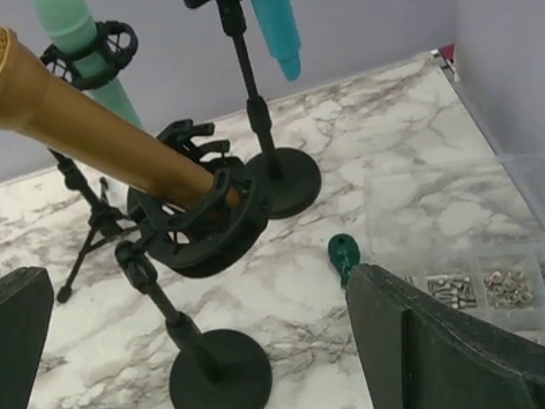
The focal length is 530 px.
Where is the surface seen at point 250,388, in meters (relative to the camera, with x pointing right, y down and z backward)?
(-0.023, 0.186, -0.534)

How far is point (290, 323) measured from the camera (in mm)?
582

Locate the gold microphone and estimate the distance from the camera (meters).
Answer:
[53, 105], 0.249 meters

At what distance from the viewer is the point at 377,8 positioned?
73.0 centimetres

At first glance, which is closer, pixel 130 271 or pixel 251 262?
pixel 130 271

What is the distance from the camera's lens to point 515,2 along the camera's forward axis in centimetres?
60.0

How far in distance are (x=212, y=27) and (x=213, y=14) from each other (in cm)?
2.0

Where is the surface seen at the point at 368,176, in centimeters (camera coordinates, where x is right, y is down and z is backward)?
(11.9, -3.5, -68.0)

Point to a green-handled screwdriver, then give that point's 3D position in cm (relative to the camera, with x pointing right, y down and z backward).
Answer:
[341,250], at (7.5, 5.0, -58.9)

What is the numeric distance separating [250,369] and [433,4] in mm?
542

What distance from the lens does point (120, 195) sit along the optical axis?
74.5 centimetres

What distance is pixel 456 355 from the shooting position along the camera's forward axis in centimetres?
8.6

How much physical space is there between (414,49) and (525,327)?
17.48 inches

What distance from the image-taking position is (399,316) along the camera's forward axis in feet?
0.365

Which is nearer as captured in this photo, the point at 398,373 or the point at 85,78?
the point at 398,373

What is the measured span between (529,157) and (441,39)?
0.247 metres

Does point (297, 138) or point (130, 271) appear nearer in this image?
point (130, 271)

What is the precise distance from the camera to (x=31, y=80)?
0.777ft

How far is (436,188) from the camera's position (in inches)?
25.60

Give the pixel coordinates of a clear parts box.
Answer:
(499, 247)
